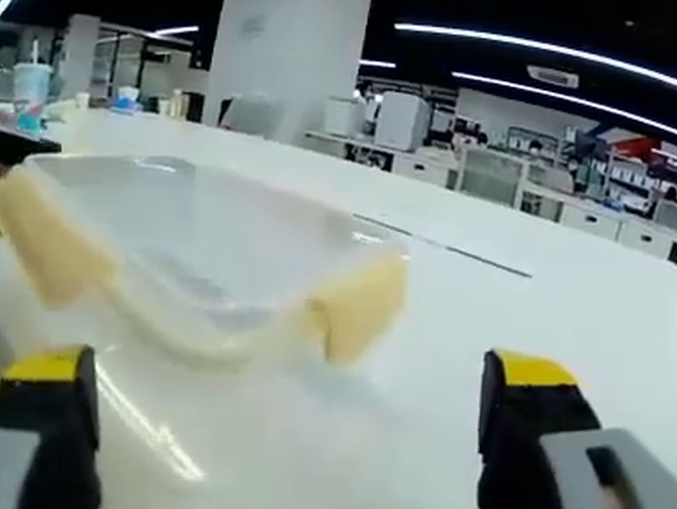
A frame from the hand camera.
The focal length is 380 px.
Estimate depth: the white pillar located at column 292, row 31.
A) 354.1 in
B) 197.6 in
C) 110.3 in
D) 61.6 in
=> C
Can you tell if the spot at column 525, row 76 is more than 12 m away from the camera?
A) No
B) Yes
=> A
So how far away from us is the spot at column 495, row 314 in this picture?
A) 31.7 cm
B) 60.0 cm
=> A
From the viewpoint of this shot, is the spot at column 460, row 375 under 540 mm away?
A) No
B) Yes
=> B
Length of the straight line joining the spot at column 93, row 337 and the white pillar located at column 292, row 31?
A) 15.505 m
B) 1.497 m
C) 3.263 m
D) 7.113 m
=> C
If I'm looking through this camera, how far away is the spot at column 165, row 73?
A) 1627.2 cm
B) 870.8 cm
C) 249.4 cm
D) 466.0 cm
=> D
